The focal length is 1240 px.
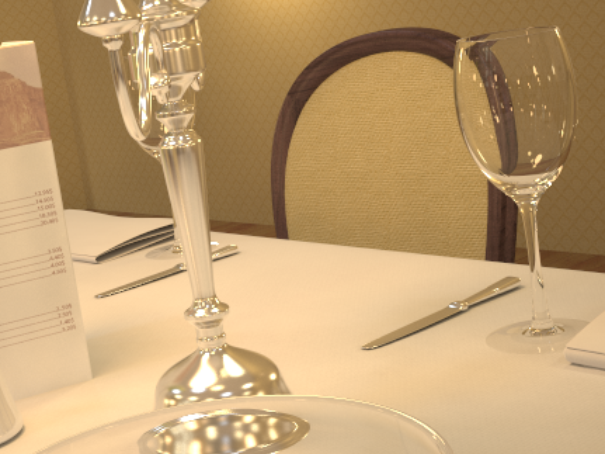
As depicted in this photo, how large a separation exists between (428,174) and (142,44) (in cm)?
95

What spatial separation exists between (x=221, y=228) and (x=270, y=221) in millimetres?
232

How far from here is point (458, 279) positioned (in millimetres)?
1147

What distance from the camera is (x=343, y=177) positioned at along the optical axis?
1.73 meters

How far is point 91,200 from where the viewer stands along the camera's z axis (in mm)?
6313

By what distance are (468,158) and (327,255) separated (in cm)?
34

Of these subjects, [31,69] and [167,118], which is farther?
[31,69]

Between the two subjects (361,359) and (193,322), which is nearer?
(193,322)

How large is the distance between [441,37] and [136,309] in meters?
0.63

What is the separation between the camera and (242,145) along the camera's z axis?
5310mm

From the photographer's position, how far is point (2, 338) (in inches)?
37.8

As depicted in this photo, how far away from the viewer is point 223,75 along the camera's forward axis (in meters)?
5.29

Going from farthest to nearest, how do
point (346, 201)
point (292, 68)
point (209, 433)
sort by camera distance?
point (292, 68)
point (346, 201)
point (209, 433)

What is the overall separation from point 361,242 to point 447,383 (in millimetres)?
833

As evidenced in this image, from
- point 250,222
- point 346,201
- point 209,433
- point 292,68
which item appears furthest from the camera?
point 250,222

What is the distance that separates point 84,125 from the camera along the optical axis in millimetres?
6195

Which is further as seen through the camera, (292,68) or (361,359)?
(292,68)

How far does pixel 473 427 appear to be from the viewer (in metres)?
0.80

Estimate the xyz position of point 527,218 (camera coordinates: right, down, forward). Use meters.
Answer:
(0.16, -0.01, 0.93)

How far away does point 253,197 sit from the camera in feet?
17.5

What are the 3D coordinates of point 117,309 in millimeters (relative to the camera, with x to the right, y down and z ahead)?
(-180, 80, 1206)

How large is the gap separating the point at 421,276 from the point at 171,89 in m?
0.46

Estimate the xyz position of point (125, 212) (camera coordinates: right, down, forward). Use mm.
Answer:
(-870, -69, 6086)
